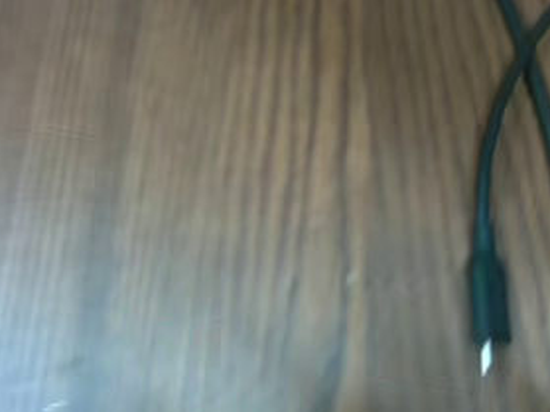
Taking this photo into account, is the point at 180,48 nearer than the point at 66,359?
No

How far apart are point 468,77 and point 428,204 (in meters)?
0.043

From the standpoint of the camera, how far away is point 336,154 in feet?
0.631

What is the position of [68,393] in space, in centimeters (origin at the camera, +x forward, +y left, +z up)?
(18.1, 5.6, -5.2)

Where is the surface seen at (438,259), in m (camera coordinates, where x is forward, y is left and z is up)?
(0.178, -0.047, -0.015)

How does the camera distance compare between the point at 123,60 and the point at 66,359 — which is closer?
the point at 66,359

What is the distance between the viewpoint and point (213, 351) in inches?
7.03

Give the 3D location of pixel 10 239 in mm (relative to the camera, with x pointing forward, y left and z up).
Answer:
(198, 77, -10)

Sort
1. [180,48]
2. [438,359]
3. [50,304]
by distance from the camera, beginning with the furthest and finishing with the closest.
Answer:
[180,48]
[50,304]
[438,359]

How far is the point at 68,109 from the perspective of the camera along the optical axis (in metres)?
0.209

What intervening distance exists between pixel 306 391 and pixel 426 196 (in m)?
0.065

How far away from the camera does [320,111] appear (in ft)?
0.648

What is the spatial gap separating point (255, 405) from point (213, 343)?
20 millimetres

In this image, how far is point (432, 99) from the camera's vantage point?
194 millimetres

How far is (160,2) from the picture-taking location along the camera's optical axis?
218 mm

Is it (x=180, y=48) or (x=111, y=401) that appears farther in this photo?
(x=180, y=48)

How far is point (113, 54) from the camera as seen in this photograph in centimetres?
21.4

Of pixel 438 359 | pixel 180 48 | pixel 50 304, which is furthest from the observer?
pixel 180 48

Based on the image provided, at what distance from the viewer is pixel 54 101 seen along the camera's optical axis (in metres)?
0.211

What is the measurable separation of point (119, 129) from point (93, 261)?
42mm

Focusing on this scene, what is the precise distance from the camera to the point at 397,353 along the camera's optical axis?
0.171 metres

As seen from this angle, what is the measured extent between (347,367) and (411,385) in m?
0.018

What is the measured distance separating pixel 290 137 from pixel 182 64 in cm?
4.4
